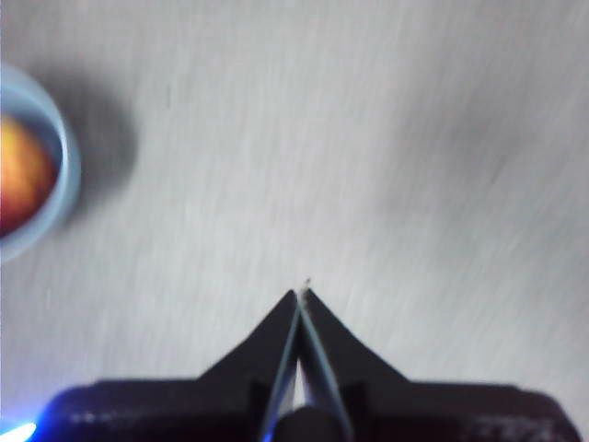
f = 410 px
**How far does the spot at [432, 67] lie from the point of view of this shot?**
31.8 centimetres from the camera.

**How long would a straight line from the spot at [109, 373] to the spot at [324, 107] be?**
Roughly 24.5 centimetres.

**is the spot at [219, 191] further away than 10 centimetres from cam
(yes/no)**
Yes

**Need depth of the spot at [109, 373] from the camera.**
About 29.0 centimetres.

